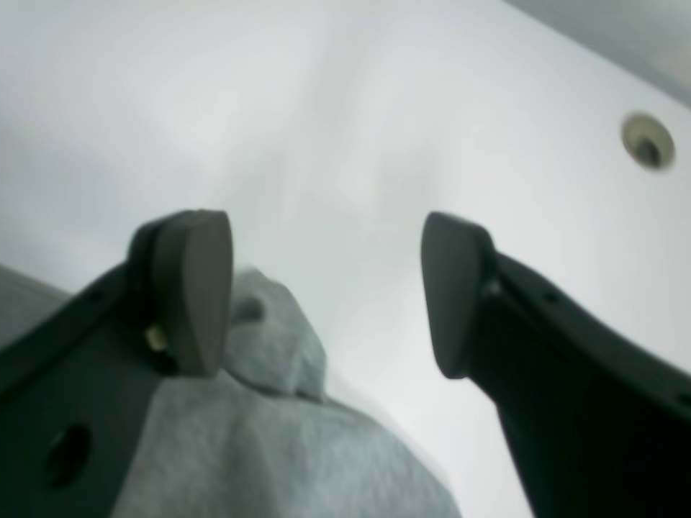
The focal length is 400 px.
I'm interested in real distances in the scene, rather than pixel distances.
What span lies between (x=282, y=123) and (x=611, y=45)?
1.303 feet

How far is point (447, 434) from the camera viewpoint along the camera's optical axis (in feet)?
0.890

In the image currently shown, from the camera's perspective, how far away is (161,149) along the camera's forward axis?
0.835 ft

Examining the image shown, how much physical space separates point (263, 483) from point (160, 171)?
0.667 feet

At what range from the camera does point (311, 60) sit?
305 millimetres

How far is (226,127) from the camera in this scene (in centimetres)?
27.1

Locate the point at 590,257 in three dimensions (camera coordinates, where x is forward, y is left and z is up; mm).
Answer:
(348, -208, 2)

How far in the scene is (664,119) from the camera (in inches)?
16.68

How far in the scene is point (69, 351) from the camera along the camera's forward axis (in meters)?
0.061

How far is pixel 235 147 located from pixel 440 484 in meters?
0.265

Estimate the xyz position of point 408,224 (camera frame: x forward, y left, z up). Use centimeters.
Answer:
(29.9, -4.7, 2.6)

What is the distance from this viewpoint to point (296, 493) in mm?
233

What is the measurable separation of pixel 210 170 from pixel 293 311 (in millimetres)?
110

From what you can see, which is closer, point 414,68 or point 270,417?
point 270,417

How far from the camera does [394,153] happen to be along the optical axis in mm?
310

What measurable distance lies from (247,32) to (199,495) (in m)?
0.314

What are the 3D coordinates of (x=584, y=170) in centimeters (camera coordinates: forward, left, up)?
(36.9, -21.6, 8.0)

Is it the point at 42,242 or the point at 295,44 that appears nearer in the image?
the point at 42,242

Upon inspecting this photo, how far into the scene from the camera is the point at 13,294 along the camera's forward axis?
21.0cm

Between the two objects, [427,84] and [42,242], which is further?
[427,84]

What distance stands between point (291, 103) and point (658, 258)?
35.4 cm
